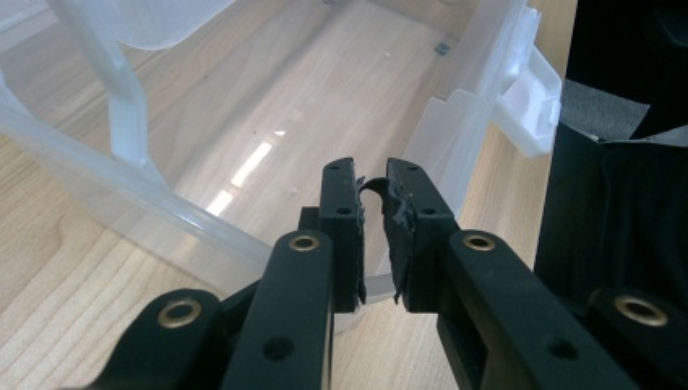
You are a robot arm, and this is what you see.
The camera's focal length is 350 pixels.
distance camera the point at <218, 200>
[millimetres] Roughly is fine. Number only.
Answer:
213
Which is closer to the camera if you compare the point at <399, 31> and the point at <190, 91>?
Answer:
point at <190, 91>
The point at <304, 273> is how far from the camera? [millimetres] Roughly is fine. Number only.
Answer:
67
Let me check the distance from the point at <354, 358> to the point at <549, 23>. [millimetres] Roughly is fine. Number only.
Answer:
408
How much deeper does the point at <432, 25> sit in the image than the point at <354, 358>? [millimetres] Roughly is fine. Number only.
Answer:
168
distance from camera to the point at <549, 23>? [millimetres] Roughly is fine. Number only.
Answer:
386
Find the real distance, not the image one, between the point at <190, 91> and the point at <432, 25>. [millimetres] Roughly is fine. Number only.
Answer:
239
